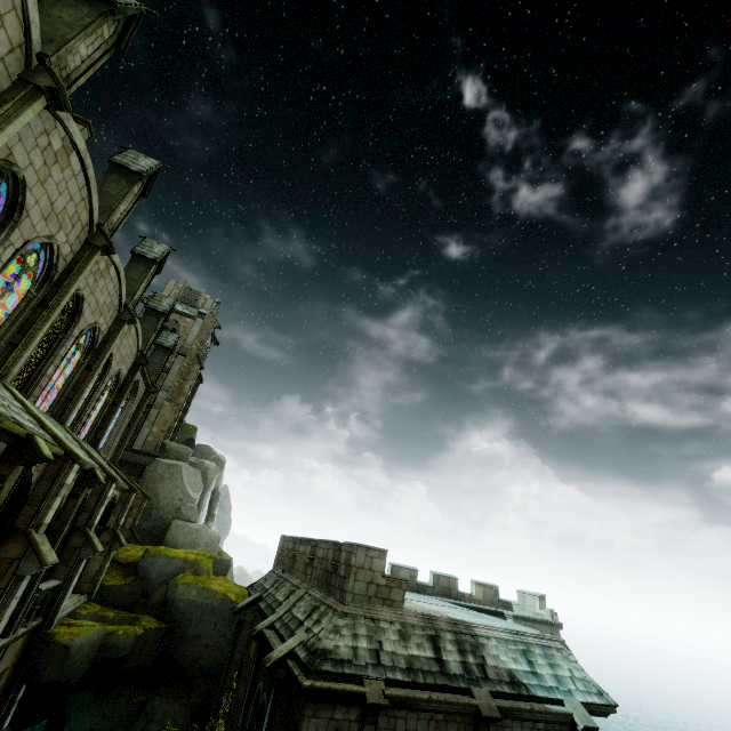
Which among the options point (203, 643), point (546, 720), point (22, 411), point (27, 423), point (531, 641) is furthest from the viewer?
point (203, 643)

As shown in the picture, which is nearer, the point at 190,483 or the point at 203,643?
the point at 203,643

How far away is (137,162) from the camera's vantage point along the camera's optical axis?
1594 cm

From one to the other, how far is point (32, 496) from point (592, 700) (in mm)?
19619

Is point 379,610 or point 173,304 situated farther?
point 173,304

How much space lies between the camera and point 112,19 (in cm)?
1094

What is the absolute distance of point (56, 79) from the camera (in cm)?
909

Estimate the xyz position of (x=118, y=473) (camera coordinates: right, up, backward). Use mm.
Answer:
(-14440, -6303, -21344)

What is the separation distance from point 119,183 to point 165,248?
6.75 m

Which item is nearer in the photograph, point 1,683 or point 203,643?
point 1,683

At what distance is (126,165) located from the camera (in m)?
15.5

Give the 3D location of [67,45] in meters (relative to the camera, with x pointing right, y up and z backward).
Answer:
(-7.74, 8.33, -9.51)

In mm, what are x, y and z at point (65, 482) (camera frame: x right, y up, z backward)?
(-9120, -3561, -11117)

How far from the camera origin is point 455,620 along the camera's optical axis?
1350 cm

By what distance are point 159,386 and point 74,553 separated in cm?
1985

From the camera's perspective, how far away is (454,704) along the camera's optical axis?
1090cm

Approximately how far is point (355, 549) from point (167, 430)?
25.8 metres

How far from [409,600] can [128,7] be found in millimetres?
25078

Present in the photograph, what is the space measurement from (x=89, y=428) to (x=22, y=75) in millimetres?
18317

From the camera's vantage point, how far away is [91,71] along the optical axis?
35.0 feet

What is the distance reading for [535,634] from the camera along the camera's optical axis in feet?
47.6

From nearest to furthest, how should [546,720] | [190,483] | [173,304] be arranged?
[546,720] < [173,304] < [190,483]

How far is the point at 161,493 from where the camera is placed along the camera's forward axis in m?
28.6
